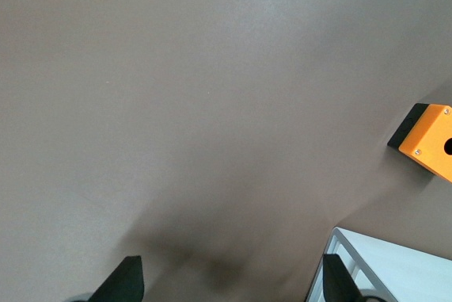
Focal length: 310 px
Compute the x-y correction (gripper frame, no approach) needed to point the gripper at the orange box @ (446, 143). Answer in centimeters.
It's 25.1cm right and 4.1cm up.
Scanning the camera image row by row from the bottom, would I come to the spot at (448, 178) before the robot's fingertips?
No.
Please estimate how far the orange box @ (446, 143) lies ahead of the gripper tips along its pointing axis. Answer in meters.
0.214m more.
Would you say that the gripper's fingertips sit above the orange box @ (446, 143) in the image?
No.
